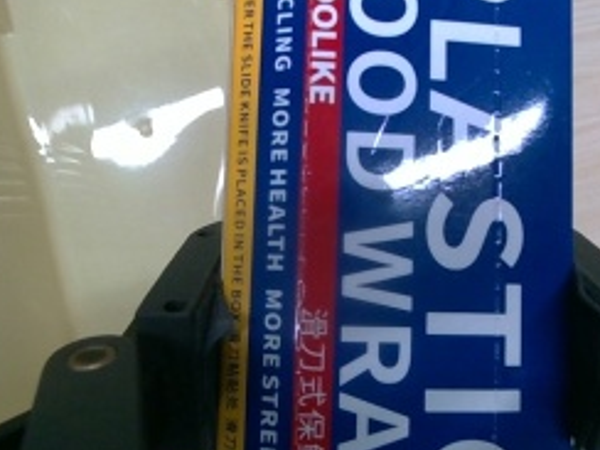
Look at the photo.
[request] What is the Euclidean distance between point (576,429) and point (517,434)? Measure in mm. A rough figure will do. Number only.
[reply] 9
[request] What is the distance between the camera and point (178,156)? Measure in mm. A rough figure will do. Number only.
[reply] 331
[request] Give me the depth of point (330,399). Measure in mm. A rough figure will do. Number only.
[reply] 80
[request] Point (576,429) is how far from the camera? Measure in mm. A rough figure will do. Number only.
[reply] 79
